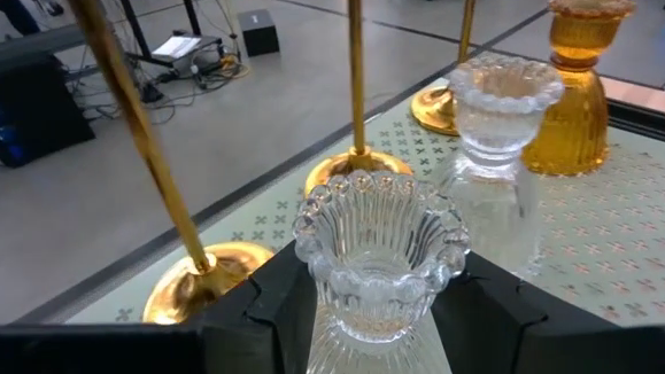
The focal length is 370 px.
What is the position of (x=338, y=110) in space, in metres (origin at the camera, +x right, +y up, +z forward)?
(0.037, 0.487, 2.369)

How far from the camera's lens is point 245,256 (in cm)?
18.1

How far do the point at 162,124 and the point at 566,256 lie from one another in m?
2.568

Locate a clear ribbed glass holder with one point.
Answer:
(379, 262)

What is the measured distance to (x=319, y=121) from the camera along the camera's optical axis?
2.286 meters

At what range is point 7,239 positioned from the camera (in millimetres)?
1707

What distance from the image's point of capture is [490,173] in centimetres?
16.2

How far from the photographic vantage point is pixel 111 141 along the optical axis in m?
2.286

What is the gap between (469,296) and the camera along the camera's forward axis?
76 mm

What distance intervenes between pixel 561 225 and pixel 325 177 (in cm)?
13.3

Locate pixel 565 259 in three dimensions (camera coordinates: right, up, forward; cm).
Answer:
(11.2, -3.5, 17.5)

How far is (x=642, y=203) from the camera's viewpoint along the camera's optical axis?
0.648 ft

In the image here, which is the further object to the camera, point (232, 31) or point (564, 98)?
point (232, 31)

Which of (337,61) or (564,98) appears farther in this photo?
(337,61)

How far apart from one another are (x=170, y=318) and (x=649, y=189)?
0.848 ft

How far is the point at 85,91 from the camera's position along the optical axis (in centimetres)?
268.1

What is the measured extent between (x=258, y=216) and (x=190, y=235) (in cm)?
6.8

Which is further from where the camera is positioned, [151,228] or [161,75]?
[161,75]
